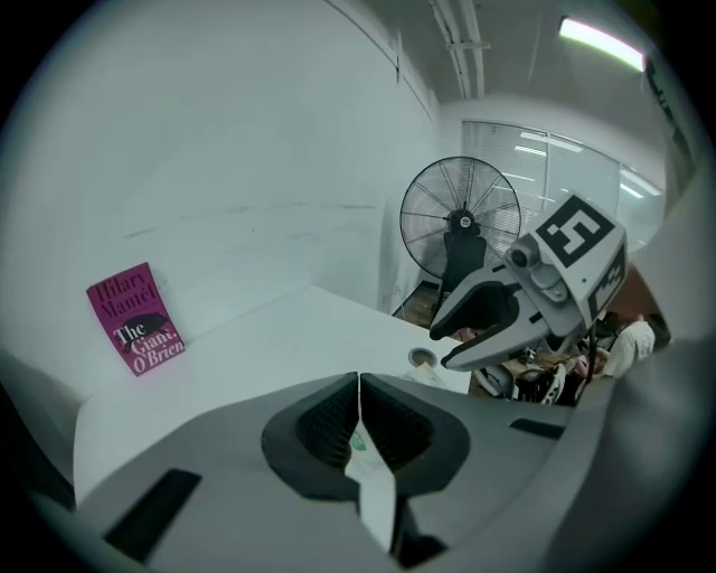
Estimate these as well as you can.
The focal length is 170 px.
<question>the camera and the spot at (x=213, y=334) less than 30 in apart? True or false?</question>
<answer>true</answer>
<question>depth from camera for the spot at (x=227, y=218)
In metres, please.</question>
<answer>Roughly 0.358 m.</answer>
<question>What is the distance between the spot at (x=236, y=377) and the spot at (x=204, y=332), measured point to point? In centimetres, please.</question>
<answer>About 21.1 cm.</answer>
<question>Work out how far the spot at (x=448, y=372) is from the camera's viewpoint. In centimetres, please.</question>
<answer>Approximately 30.3 cm.</answer>
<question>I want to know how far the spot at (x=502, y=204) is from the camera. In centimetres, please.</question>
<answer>The spot at (x=502, y=204) sits about 76.0 cm away.</answer>
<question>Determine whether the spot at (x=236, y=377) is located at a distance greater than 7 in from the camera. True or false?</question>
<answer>true</answer>
